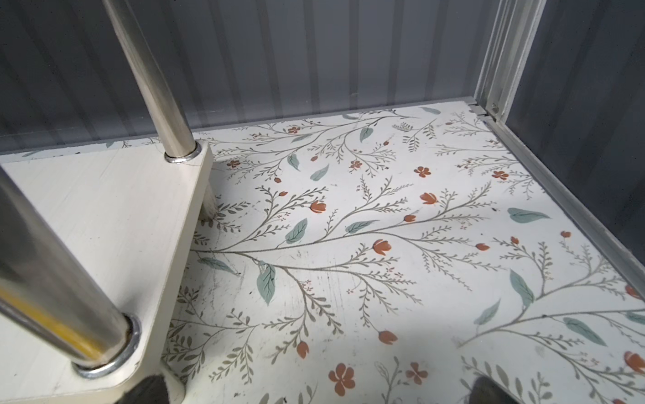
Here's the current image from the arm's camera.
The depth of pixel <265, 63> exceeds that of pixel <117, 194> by 8 in.
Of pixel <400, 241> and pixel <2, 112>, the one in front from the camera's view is pixel <400, 241>.
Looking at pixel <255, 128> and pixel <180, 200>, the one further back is pixel <255, 128>.
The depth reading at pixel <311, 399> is 7 in.
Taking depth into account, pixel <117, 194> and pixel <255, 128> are 9 in apart.
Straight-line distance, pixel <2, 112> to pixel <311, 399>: 22 in.
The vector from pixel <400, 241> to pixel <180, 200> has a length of 7 in.
